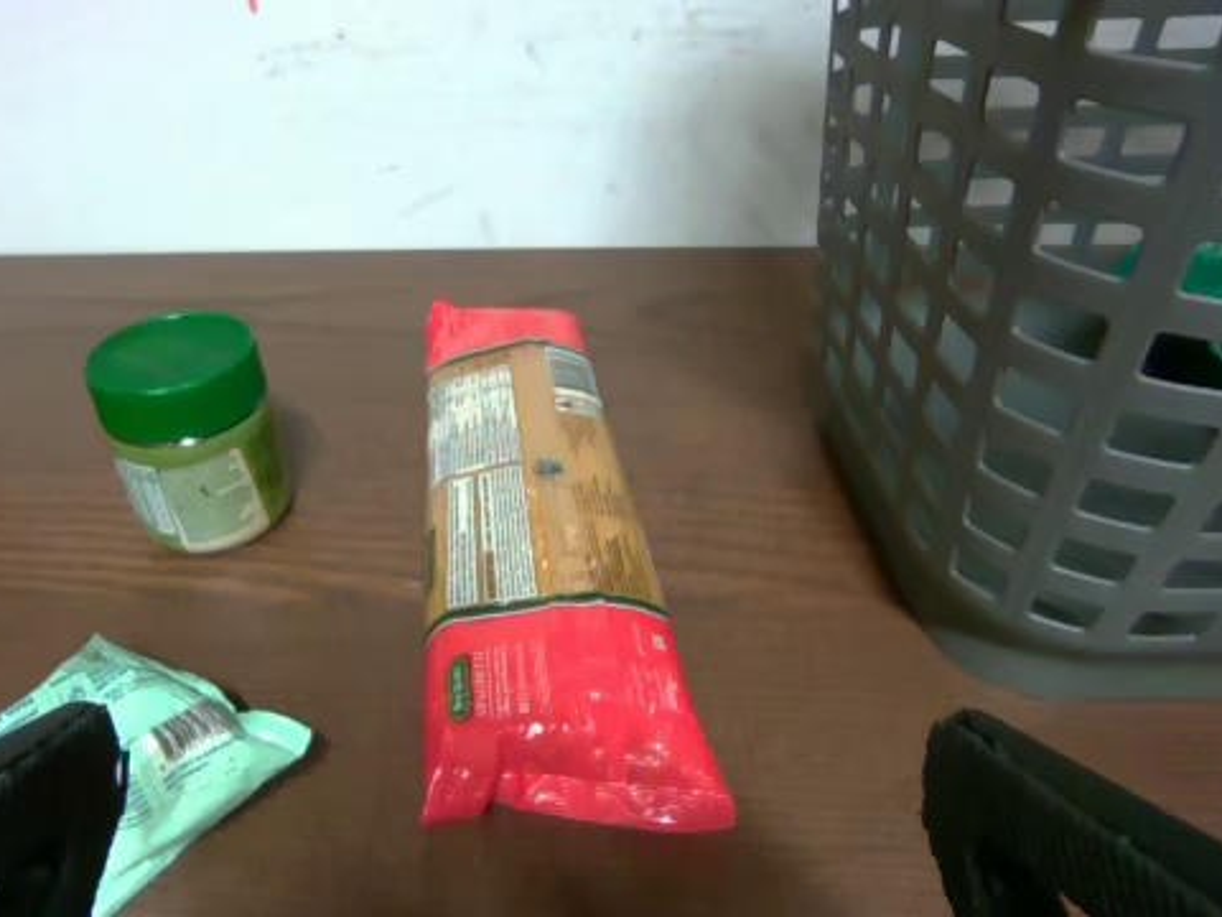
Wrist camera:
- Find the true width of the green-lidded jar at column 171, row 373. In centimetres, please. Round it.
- Around 6 centimetres
